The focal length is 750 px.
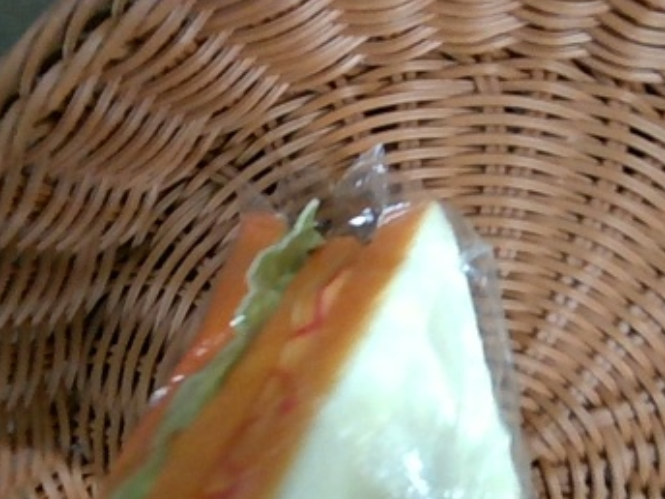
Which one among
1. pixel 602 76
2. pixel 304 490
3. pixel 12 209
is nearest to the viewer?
pixel 304 490

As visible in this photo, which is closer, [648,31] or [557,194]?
[648,31]

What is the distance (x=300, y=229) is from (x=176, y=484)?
0.214ft

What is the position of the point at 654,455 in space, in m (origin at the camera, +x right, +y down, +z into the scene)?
(0.087, 0.056, 0.200)

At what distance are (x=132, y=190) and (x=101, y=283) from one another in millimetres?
28

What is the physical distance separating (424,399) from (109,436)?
0.102 meters

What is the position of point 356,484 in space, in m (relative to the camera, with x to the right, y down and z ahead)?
(0.005, 0.044, 0.138)

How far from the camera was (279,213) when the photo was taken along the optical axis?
7.64 inches

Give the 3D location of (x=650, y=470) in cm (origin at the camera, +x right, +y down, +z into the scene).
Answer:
(8.6, 6.0, 20.1)

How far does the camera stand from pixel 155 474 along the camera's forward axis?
0.140m

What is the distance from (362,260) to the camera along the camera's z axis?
159mm

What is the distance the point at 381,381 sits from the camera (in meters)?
0.144

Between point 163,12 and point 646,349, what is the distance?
14.3cm

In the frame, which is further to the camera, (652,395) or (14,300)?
(652,395)

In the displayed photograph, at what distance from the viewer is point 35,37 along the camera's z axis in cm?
15.1

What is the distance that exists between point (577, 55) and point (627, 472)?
0.360ft

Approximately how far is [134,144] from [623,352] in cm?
13.4

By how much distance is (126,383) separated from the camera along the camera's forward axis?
0.203m

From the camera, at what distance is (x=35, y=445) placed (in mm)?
197

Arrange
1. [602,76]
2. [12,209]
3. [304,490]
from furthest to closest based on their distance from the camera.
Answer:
[602,76] > [12,209] > [304,490]

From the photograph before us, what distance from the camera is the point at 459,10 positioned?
0.568 feet

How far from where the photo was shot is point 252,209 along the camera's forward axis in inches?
7.63
